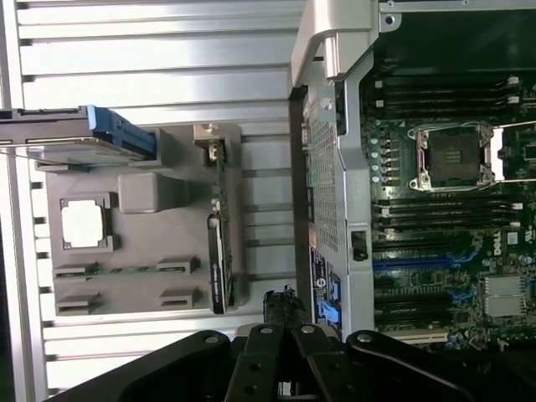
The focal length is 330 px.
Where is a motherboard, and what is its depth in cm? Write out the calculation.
Position in the image: (449, 140)
Opposite edges: (448, 76), (448, 348)
Span in pixels = 348 - 76 = 272 px
Real span ~ 30.2 cm
Distance = focal length * real span / span in pixels = 330 * 30.2 / 272 = 36.6 cm
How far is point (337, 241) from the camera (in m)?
0.24
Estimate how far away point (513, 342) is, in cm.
37.2
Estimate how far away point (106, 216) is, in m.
0.36
